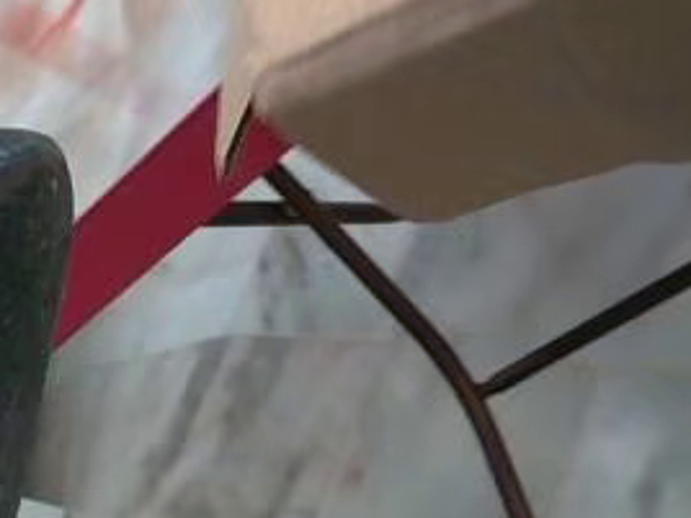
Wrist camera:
Taking depth into account, point [323, 55] and point [658, 91] are 3.0 cm apart.
In this image, the depth of point [388, 76] is roughly 9.1 cm.
The estimated depth of point [630, 380] from the camera is 92.0 cm.
Looking at point [362, 460] and point [323, 55], what sits nearer the lens is point [323, 55].
Point [658, 91] sits 9.0 cm from the camera.
Straight-line distance, point [535, 27] to point [630, 55]: 0.9 cm.
